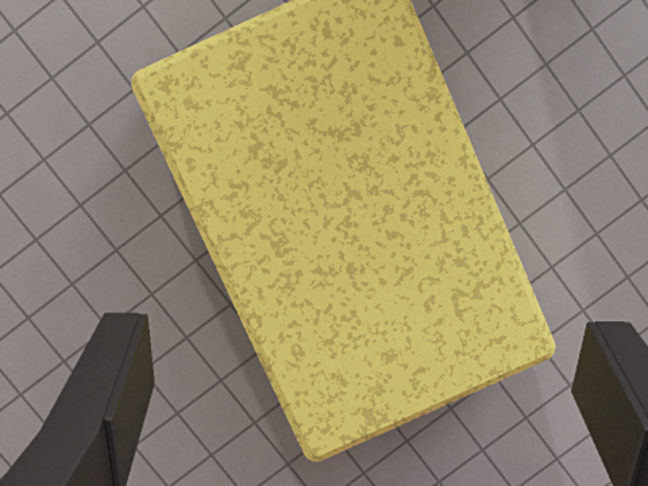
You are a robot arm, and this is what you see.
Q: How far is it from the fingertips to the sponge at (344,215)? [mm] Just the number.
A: 46
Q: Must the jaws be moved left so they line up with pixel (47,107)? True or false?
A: true
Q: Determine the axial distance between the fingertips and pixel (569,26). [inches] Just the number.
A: 3.6
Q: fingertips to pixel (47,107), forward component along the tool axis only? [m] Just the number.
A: 0.077
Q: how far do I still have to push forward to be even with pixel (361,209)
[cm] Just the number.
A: 4.7
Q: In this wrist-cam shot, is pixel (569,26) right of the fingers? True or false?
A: true
